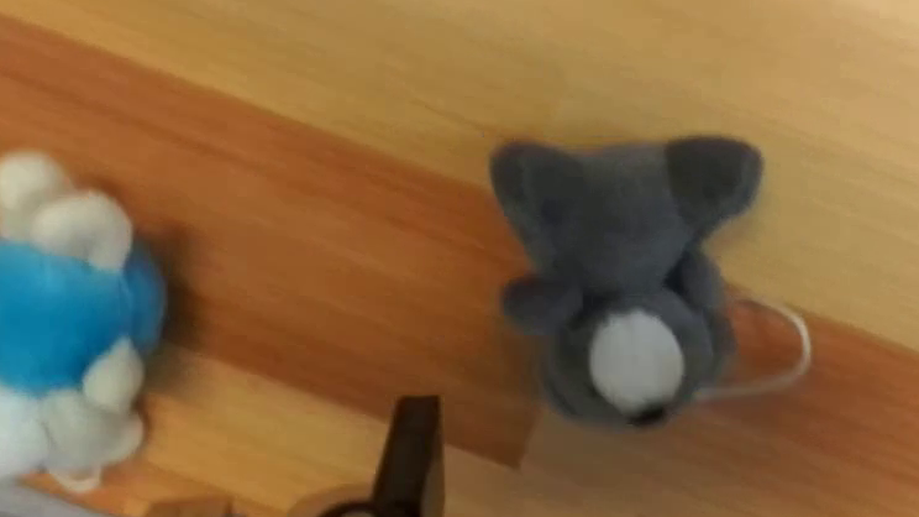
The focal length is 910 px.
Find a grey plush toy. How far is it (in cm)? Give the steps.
Location: (619, 228)
Opposite edges: (625, 143), (633, 426)
Size in the image = √((633 − 625)² + (426 − 143)²) = 283 px
True size ≈ 5.7 cm
Depth = focal length × true size ÷ size in the image = 910 × 5.7 ÷ 283 = 18.3 cm
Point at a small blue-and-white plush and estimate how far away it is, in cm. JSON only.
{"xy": [48, 313], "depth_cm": 18.7}
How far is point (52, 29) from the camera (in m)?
0.20
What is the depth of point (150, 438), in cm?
23.3
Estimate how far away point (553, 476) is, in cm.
22.8
